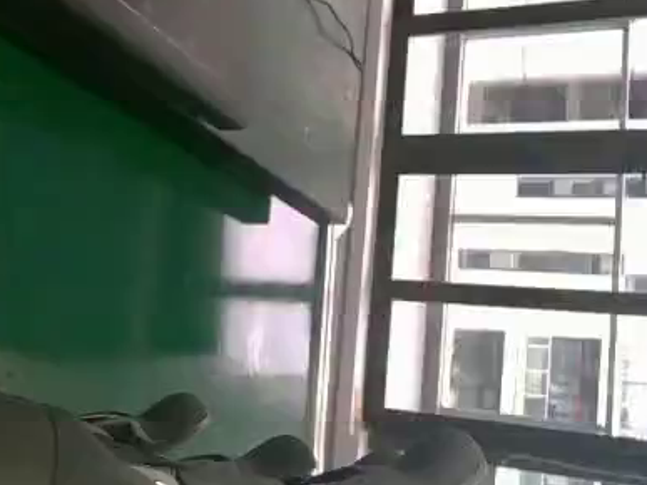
### What distance is the point at (579, 449) from the camera at?
2.67 meters, roughly.

### i need the depth for the point at (383, 402)
Somewhere near 3.11 meters.

### How far into the scene is the point at (495, 439), counting from the camera?
2.77 meters from the camera.

### What's the distance to the point at (412, 81) from the camera position?
Depth: 3.31 meters.

### How far from the camera would you say the point at (412, 69) is?
The point at (412, 69) sits about 3.32 meters away.

